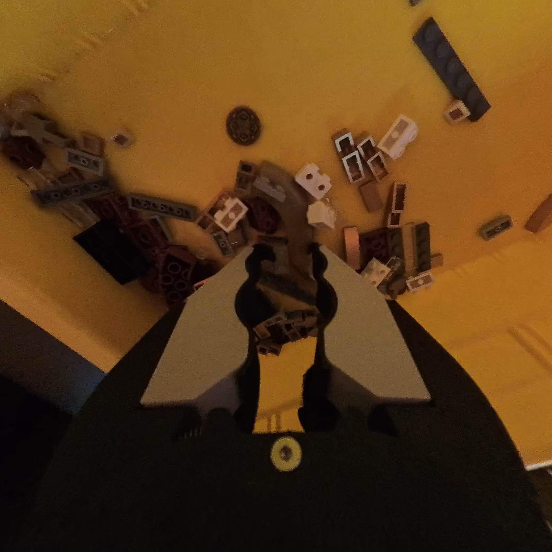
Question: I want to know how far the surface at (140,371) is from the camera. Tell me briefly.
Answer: Depth: 73 mm.

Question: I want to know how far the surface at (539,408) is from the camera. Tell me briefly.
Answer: Depth: 103 mm.

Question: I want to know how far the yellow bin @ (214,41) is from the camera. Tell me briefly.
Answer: Depth: 106 mm.

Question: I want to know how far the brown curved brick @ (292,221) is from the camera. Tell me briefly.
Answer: Depth: 136 mm.

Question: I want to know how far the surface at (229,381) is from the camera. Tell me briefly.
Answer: Depth: 70 mm.

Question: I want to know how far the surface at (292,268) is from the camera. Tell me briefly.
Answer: Depth: 152 mm.

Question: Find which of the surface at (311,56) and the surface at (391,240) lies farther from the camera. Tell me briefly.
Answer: It's the surface at (391,240).

